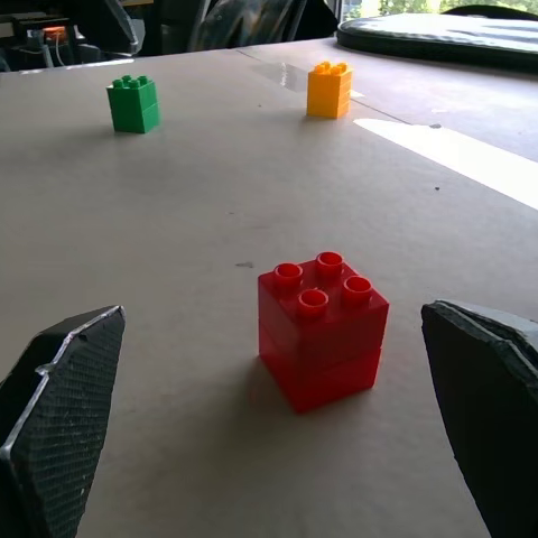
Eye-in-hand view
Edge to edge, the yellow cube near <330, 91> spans 3.8 centimeters.
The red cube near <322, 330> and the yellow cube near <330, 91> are 30.6 centimeters apart.
